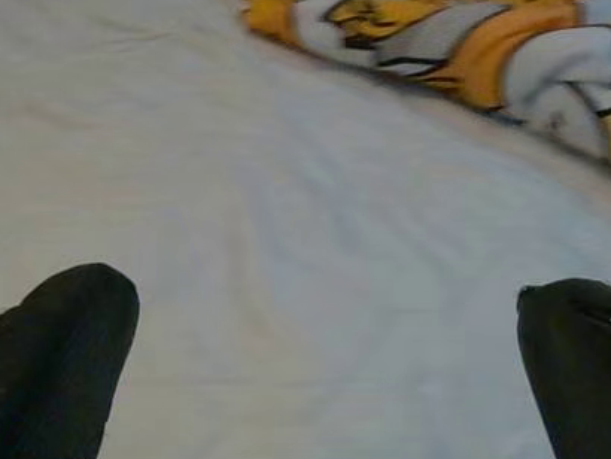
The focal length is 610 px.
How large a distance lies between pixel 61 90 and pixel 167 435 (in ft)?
1.298

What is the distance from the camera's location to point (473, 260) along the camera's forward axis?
38.8 centimetres

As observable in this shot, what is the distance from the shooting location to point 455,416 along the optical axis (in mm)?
305

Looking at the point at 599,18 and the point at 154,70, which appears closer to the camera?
the point at 599,18

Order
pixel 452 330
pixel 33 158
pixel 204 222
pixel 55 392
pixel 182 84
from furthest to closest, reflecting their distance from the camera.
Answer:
pixel 182 84, pixel 33 158, pixel 204 222, pixel 452 330, pixel 55 392

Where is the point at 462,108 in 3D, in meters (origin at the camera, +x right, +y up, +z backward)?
(0.136, 0.105, -0.537)

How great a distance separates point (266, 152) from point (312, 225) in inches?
3.83

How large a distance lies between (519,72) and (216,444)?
1.186 feet

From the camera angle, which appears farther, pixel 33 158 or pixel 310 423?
pixel 33 158

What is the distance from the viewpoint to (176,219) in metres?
0.415

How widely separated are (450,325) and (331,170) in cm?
16.6

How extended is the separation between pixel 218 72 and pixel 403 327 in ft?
1.163

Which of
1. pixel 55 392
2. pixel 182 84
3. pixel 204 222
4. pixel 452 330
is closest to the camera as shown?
pixel 55 392

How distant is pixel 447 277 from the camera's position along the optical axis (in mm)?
376

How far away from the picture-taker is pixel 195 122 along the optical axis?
51.7 centimetres

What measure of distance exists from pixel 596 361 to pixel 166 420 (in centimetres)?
25.4

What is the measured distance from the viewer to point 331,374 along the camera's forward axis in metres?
0.320

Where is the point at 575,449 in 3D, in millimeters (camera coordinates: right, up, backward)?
(36, -30, -82)

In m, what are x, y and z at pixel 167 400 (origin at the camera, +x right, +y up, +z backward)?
(-0.070, -0.087, -0.305)

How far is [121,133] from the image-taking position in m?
0.503

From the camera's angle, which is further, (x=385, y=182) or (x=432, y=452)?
(x=385, y=182)

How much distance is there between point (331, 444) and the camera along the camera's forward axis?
0.954 feet

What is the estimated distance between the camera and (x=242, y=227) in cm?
41.0
